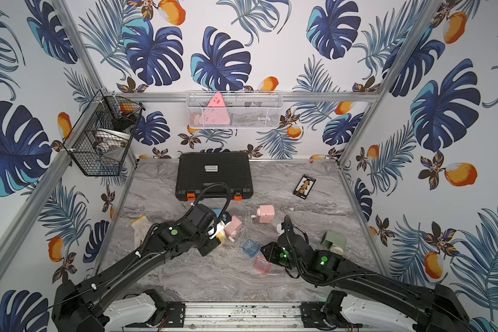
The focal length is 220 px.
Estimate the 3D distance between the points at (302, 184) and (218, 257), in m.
0.566
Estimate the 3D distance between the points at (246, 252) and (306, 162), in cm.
67.4
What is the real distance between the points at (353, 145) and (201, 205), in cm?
95.4
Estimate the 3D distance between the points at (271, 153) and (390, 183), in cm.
57.6
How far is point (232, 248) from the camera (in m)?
0.919
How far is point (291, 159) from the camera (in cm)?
129.3
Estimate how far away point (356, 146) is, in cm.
114.3
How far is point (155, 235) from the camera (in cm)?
52.3
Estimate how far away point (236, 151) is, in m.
1.249
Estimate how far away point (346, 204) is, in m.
1.062
